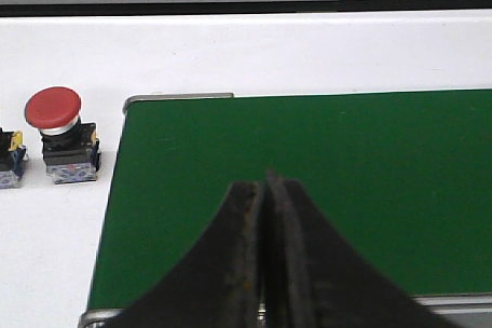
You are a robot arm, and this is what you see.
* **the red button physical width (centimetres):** 3.9
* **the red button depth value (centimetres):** 37.0
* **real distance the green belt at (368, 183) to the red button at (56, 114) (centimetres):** 21.7
